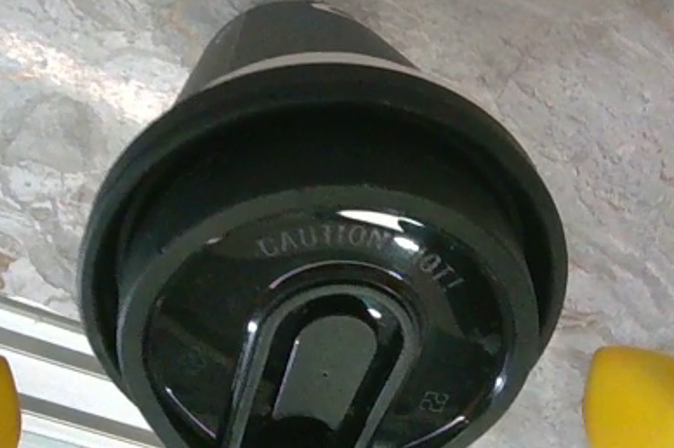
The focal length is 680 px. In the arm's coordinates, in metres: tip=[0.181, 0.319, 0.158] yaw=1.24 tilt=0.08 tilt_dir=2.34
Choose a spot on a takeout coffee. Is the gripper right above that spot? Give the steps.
Takeout coffee: pixel (320, 303)
Spot straight below the gripper: (298, 320)
Error right in the picture ≈ 0.004 m
Error up in the picture ≈ 0.001 m
Picture right, in the arm's axes = (cos(yaw), sin(yaw)) = (cos(1.24), sin(1.24)) = (0.325, 0.946)
Picture up, in the arm's axes = (-sin(yaw), cos(yaw)) = (-0.946, 0.325)
Move = error right × picture right + error up × picture up = 0.004 × (0.325, 0.946) + 0.001 × (-0.946, 0.325) = (0.000, 0.004) m
New position = tip + move = (0.181, 0.319) + (0.000, 0.004) = (0.181, 0.323) m
Distance to move = √(0.000² + 0.004²) = 0.004 m
Lined up (within 0.02 m)? 0.004 < 0.02, so yes
